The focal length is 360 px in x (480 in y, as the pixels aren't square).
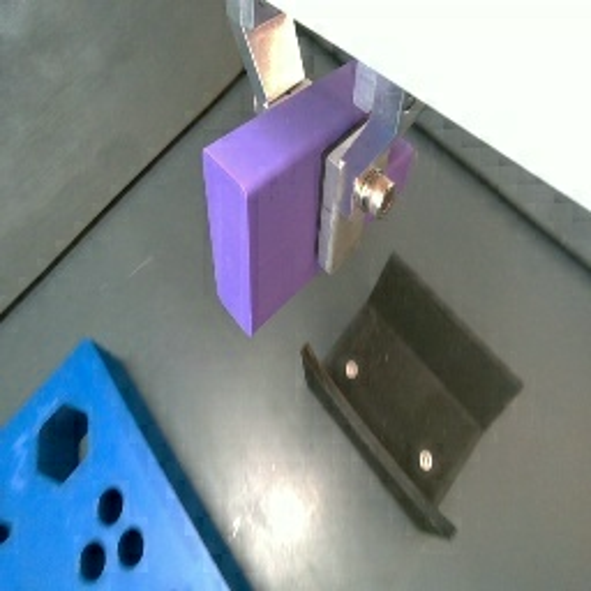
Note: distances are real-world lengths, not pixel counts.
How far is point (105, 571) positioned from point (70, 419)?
99 mm

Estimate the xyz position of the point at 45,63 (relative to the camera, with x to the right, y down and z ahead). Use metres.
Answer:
(-0.228, -0.164, 0.334)

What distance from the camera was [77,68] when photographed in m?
0.35

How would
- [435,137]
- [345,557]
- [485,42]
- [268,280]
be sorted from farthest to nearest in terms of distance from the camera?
1. [435,137]
2. [345,557]
3. [268,280]
4. [485,42]

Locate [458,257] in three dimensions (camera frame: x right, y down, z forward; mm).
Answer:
(156, -28, 331)

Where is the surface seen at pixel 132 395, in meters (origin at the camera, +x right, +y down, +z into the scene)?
(-0.128, 0.060, 0.296)

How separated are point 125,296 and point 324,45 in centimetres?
30.7

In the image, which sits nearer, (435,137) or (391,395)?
(391,395)

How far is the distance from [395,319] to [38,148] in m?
0.35

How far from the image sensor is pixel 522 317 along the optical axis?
0.31 metres

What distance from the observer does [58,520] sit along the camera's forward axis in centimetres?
24.8

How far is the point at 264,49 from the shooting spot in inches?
4.95

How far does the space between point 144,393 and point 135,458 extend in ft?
0.24

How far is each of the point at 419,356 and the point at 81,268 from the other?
333 millimetres

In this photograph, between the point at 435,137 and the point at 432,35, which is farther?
the point at 435,137

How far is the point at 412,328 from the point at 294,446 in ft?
0.40

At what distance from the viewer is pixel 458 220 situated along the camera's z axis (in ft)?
1.12

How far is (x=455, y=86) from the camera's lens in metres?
0.07

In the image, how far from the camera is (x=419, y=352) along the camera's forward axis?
0.979 feet

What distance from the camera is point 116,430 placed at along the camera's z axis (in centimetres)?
26.3

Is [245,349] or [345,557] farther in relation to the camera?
[245,349]

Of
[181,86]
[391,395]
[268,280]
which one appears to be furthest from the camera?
[181,86]

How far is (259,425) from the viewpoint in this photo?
0.995 ft
